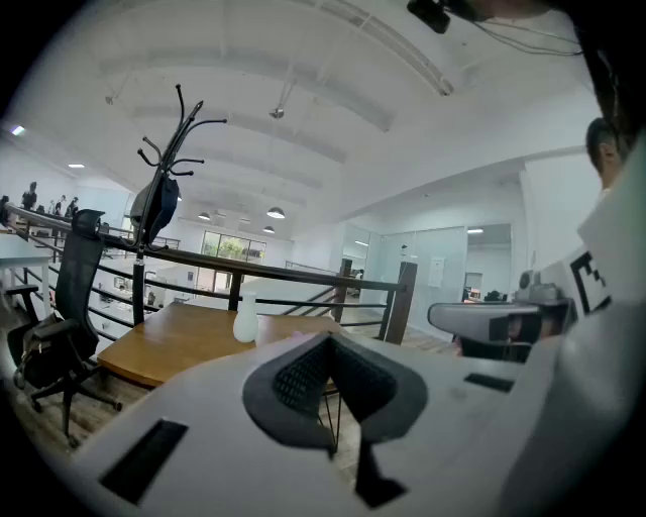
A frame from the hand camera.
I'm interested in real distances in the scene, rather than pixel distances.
Input: Pixel x=331, y=141 to pixel x=336, y=152, how far?
Output: approximately 37 centimetres
Input: Now determine: pixel x=441, y=202 or pixel x=367, y=240, which is farther from the camera?
Output: pixel x=367, y=240
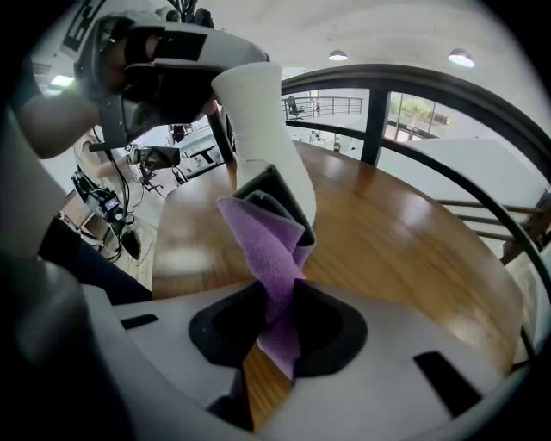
Input: Pixel x=327, y=173 to pixel x=347, y=208, how far?
Output: approximately 13 centimetres
Input: Now determine: pixel x=213, y=296 or pixel x=327, y=173, which is farther from the camera?
Output: pixel x=327, y=173
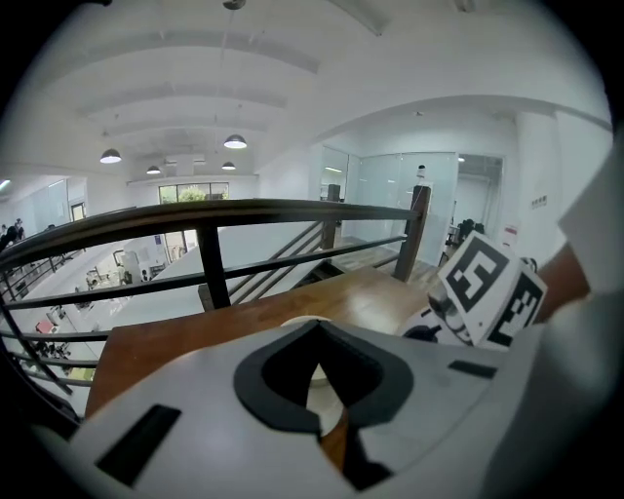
Input: Pixel x=370, y=151 to pixel x=337, y=205, how far?
Output: approximately 389 centimetres
Input: Now determine: pixel x=421, y=145 or pixel x=370, y=151, which is farther from the camera?
Output: pixel x=370, y=151
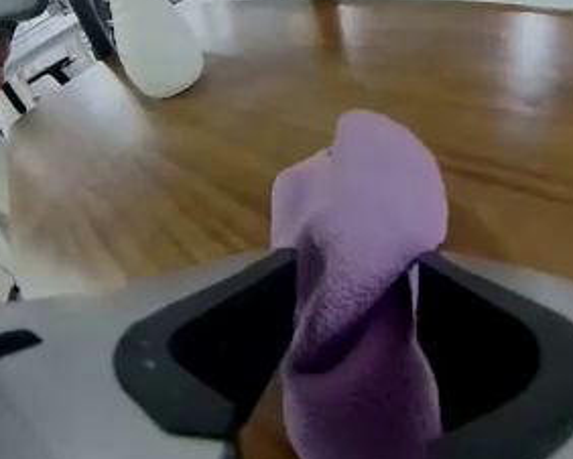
Input: Pixel x=224, y=244 to pixel x=126, y=45, how far?
Output: approximately 29 centimetres
Input: Now determine: pixel x=126, y=45 or pixel x=320, y=100, which is farther from the camera?
Output: pixel x=126, y=45
